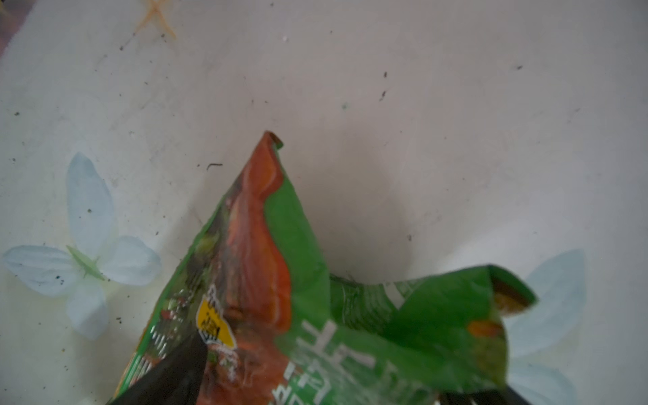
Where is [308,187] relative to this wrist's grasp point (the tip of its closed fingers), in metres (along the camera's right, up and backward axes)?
(-0.004, 0.063, -0.024)

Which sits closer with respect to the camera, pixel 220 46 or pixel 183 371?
pixel 183 371

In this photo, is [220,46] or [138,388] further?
[220,46]

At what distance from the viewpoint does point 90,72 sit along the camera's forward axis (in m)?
0.125

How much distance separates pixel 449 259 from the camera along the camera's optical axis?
114 millimetres

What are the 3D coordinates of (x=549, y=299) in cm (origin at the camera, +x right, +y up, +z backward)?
(11.3, -3.8, -11.0)

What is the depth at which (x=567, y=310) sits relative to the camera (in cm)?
10.9

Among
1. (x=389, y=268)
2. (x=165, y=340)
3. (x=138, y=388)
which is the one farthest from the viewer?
(x=389, y=268)

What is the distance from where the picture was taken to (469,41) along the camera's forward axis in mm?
98

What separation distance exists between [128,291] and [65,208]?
62 mm

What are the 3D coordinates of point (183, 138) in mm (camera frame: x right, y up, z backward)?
(-74, 39, -124)

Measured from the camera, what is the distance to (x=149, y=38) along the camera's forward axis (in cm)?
11.8

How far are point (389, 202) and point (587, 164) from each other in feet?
0.276

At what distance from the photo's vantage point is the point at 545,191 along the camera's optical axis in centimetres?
10.3

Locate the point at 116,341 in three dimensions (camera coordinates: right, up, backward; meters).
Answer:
(-0.136, -0.080, -0.153)

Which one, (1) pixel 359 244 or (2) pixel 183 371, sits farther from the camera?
(1) pixel 359 244

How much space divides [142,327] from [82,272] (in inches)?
2.06

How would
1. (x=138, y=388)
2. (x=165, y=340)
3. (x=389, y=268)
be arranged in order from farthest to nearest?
(x=389, y=268) → (x=165, y=340) → (x=138, y=388)

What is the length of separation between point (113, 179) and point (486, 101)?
0.201m

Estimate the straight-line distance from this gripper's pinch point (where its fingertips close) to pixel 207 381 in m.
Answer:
0.040

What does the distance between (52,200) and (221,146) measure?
0.120m

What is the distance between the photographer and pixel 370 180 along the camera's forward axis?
113 mm

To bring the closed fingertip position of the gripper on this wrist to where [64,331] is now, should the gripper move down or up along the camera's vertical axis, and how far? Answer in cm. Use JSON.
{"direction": "down", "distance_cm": 2.6}

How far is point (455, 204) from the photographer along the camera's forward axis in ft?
0.358

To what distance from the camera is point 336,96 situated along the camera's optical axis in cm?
10.9

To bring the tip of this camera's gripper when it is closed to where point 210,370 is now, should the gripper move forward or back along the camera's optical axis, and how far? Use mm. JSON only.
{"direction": "back", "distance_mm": 20}

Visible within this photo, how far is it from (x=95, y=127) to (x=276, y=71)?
4.37 inches
